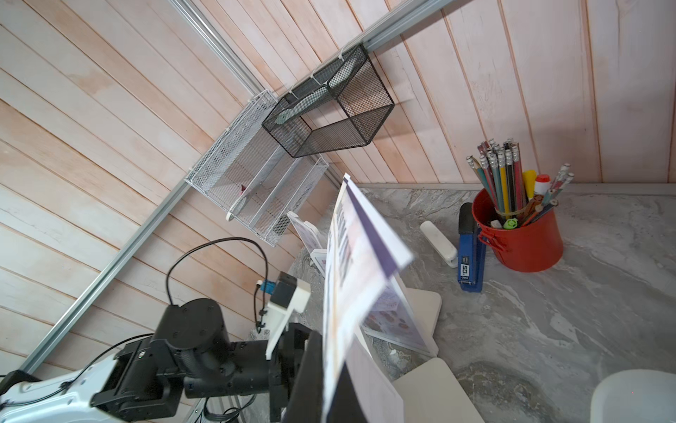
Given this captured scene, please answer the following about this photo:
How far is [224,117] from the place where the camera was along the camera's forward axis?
760mm

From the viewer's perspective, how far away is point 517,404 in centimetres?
31.3

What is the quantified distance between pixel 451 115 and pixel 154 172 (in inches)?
30.52

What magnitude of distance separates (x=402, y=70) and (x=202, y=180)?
1.883ft

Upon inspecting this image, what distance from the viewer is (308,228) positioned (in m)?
0.51

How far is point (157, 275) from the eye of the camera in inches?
27.37

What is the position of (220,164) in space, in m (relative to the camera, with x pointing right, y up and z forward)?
(-0.303, 0.119, 0.690)

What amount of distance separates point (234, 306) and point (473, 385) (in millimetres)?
715

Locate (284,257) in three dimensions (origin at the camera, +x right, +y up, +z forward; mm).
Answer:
(-152, -174, 902)

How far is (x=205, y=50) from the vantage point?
715 millimetres

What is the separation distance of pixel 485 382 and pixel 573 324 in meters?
0.14

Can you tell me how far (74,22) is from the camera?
0.57 m

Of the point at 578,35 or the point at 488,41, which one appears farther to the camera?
the point at 488,41

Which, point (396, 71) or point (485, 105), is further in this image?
point (396, 71)

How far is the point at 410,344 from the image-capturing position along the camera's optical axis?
422 millimetres

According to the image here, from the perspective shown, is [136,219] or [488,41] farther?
[136,219]

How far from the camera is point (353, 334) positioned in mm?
62

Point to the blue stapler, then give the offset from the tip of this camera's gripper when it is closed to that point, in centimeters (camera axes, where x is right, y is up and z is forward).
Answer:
(470, 255), offset (26.0, -2.7, 32.5)
